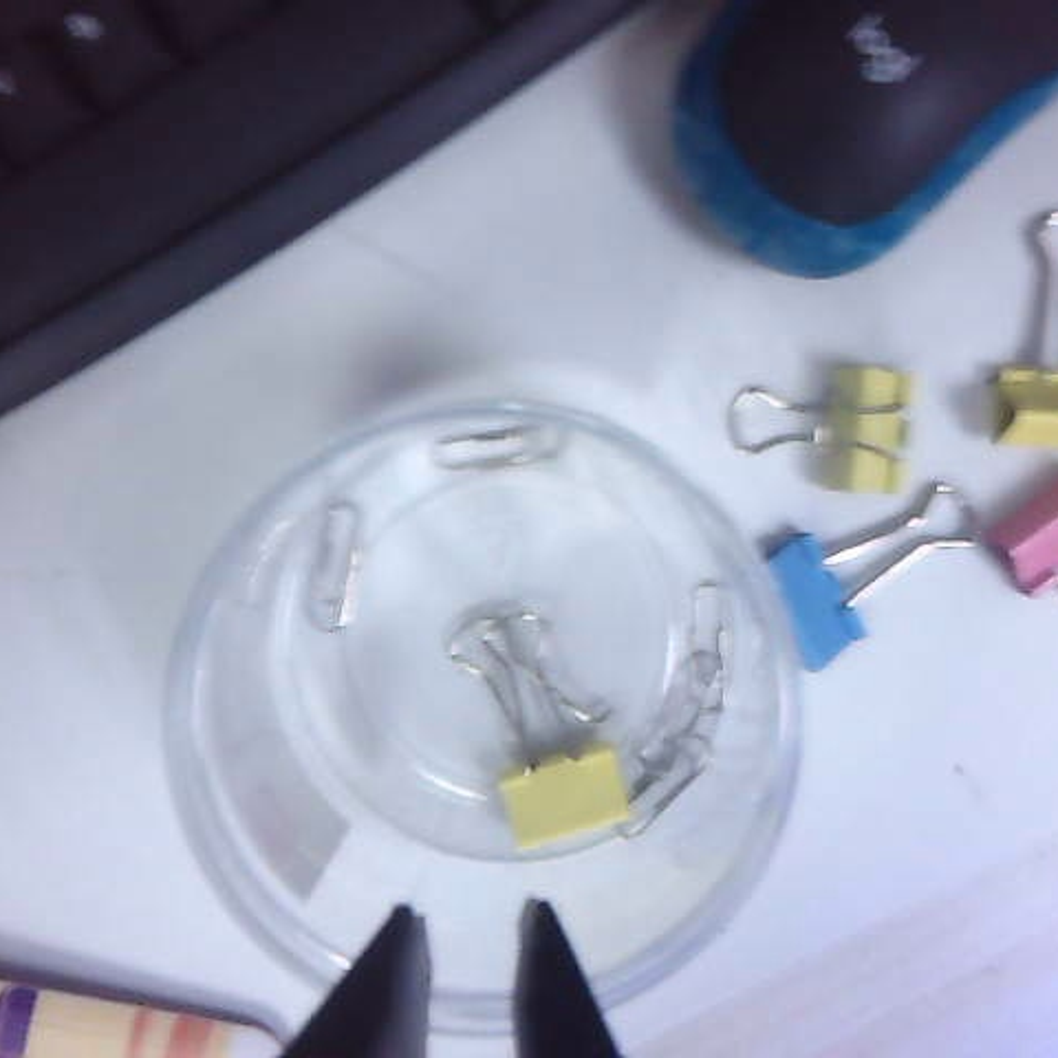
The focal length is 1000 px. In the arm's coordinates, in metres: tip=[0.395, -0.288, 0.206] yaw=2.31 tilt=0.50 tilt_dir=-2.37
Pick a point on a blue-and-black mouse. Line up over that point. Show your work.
Blue-and-black mouse: pixel (829, 115)
Going straight down, the gripper lands at: (543, 705)
Offset right in the picture: about 0.049 m
Offset up in the picture: about 0.111 m
Picture right, in the arm's axes = (cos(yaw), sin(yaw)) = (cos(2.31), sin(2.31)) = (-0.674, 0.739)
Picture up, in the arm's axes = (-sin(yaw), cos(yaw)) = (-0.739, -0.674)
Move = offset right * picture right + offset up * picture up = 0.049 * (-0.674, 0.739) + 0.111 * (-0.739, -0.674) = (-0.115, -0.039) m
Goal = tip + move = (0.395, -0.288) + (-0.115, -0.039) = (0.280, -0.327) m
Distance to move = sqrt((-0.115)^2 + (-0.039)^2) = 0.121 m
Lined up before moving (within 0.02 m)? 0.121 >= 0.02, so no
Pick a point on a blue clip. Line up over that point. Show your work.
Blue clip: pixel (818, 605)
Going straight down, the gripper lands at: (543, 705)
Offset right in the picture: about 0.057 m
Offset up in the picture: about 0.024 m
Picture right, in the arm's axes = (cos(yaw), sin(yaw)) = (cos(2.31), sin(2.31)) = (-0.674, 0.739)
Picture up, in the arm's axes = (-sin(yaw), cos(yaw)) = (-0.739, -0.674)
Move = offset right * picture right + offset up * picture up = 0.057 * (-0.674, 0.739) + 0.024 * (-0.739, -0.674) = (-0.056, 0.026) m
Goal = tip + move = (0.395, -0.288) + (-0.056, 0.026) = (0.339, -0.262) m
Distance to move = sqrt((-0.056)^2 + 0.026^2) = 0.062 m
Lined up before moving (within 0.02 m)? 0.062 >= 0.02, so no
